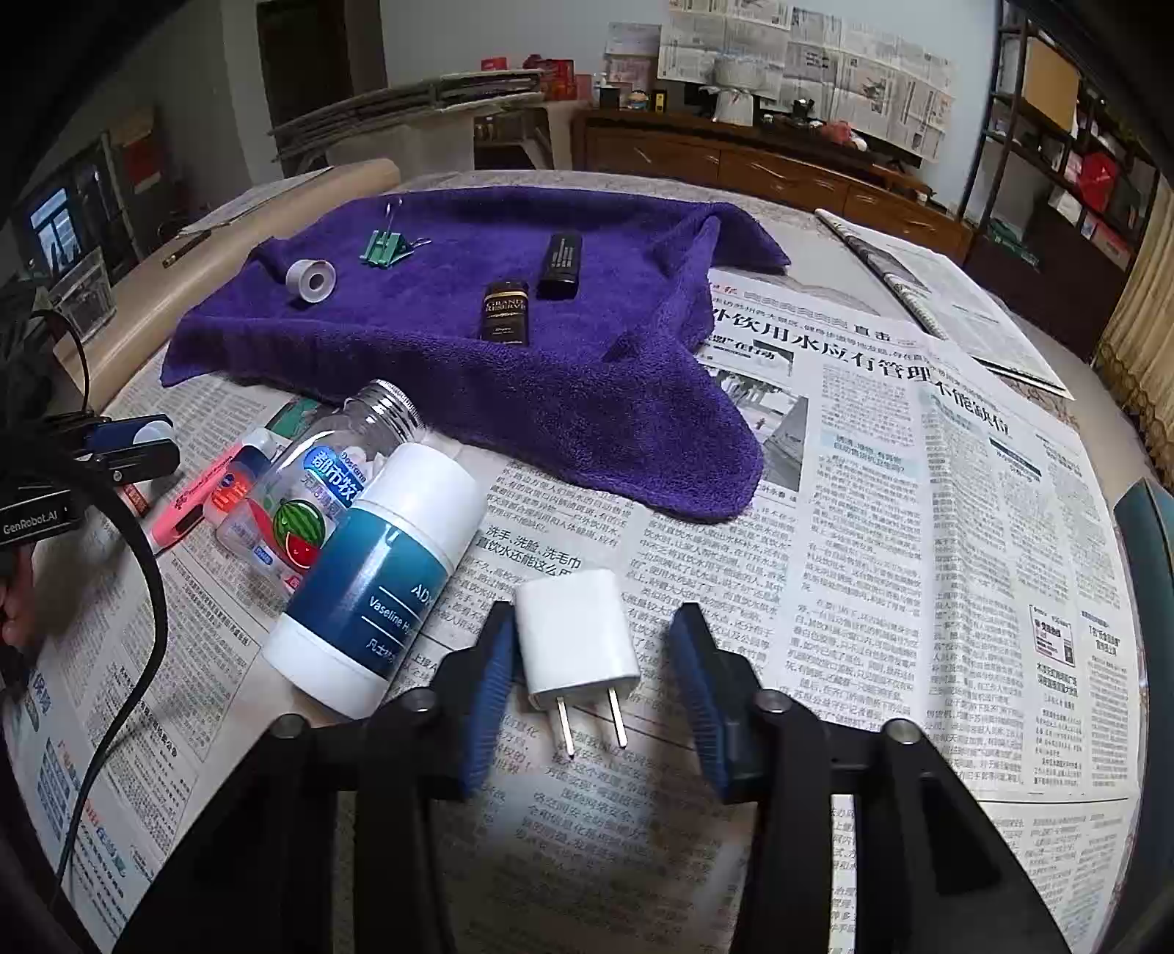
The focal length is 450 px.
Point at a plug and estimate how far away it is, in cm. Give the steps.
Position in the image: (572, 624)
Endpoints: (525, 674), (634, 653)
Size in pixels = √((634 − 525)² + (674 − 653)²) = 111 px
True size ≈ 2.6 cm
Depth = focal length × true size ÷ size in pixels = 450 × 2.6 ÷ 111 = 10.5 cm
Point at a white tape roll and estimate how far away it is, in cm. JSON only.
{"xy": [312, 276], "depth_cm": 23.3}
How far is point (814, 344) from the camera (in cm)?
21.7
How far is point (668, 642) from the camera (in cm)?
12.4
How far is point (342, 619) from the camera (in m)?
0.094
